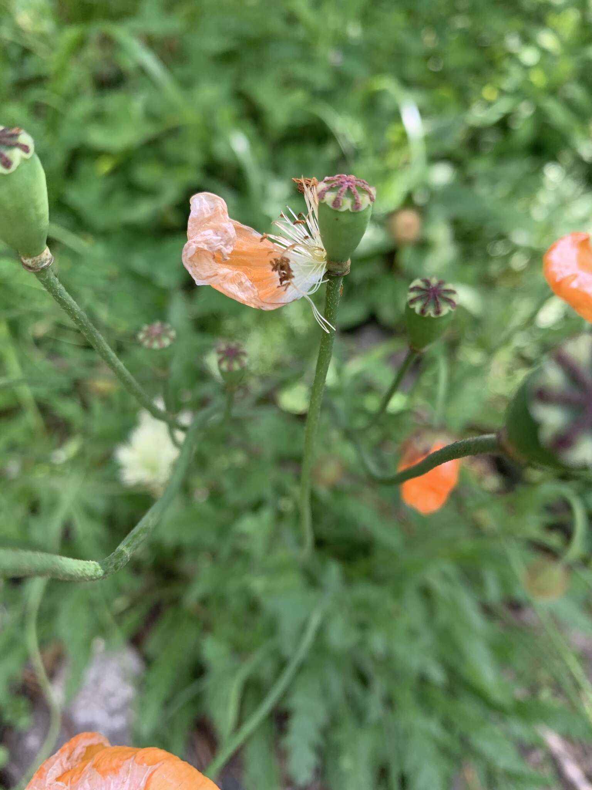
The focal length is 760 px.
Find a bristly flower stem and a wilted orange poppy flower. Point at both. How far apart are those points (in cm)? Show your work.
Bristly flower stem: pixel (317, 411), depth ~ 14.4 cm
Wilted orange poppy flower: pixel (256, 254), depth ~ 14.7 cm
Difference in the image plane ~ 3.2 cm
Depth difference = 14.7 - 14.4 = 0.3 cm
Straight-line distance = sqrt(difference in the image plane**2 + depth difference**2) = sqrt(3.2**2 + 0.3**2) = 3.2 cm
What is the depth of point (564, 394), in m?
0.122
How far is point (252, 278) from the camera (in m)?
0.148
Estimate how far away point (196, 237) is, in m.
0.139
